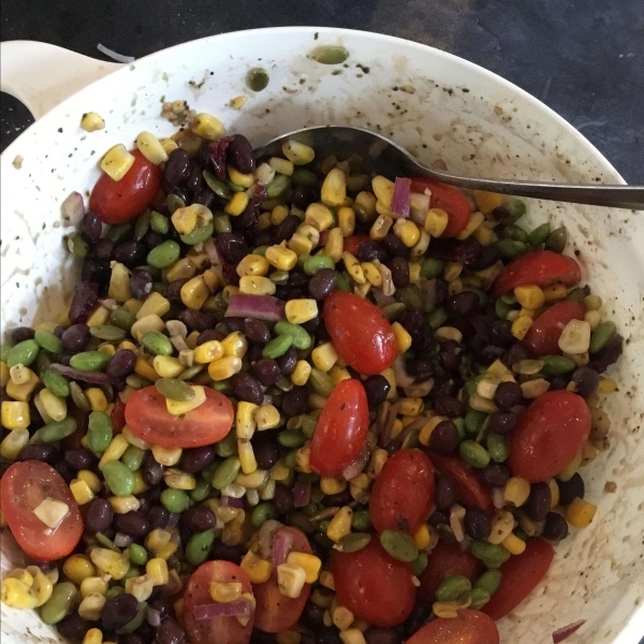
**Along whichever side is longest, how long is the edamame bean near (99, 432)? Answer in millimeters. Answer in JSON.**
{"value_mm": 12}

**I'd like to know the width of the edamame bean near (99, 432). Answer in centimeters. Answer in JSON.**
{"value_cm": 0.7}

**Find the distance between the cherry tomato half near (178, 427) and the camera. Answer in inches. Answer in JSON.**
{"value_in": 11.9}

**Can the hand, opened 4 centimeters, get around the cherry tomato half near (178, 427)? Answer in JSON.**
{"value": true}

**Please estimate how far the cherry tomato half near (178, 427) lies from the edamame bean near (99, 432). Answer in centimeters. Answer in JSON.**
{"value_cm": 2.4}

